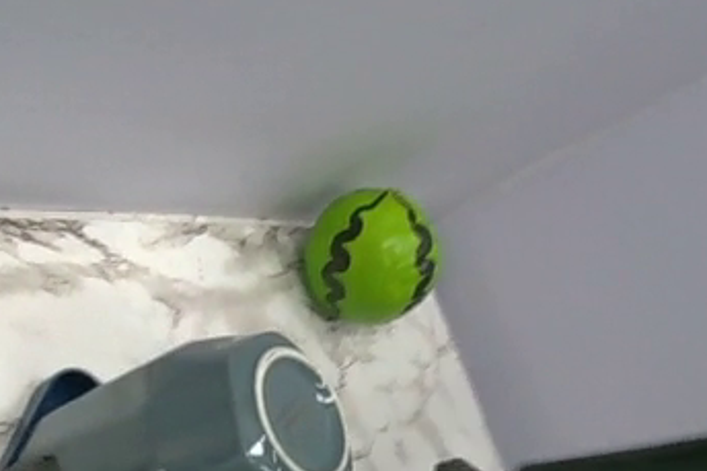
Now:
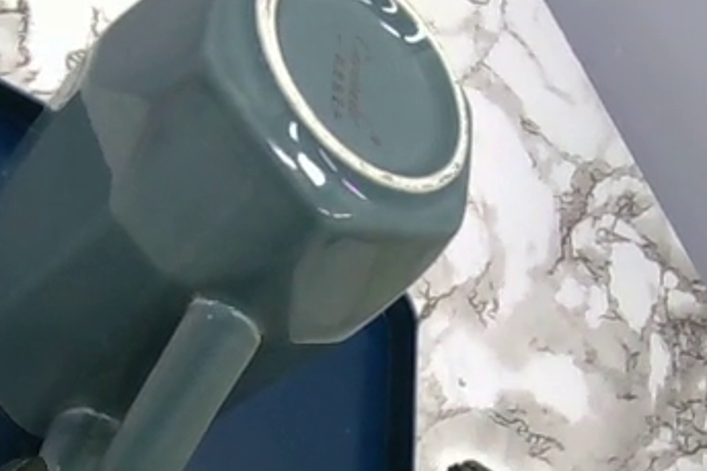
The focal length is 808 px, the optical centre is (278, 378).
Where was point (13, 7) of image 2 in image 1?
hidden
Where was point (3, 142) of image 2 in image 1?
hidden
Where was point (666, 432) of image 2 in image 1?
out of view
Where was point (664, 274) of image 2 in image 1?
out of view
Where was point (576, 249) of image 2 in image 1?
out of view
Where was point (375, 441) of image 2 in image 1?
out of view
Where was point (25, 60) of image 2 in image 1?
hidden
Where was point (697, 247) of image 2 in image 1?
out of view
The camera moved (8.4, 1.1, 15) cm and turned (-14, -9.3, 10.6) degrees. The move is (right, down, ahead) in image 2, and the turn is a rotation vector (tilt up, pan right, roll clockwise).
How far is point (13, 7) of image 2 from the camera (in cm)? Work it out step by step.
Same point in image 1: hidden, so can't triangulate
Depth by eye ~ 23.7 cm
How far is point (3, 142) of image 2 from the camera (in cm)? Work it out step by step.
Same point in image 1: hidden, so can't triangulate
Depth by eye ~ 21.9 cm
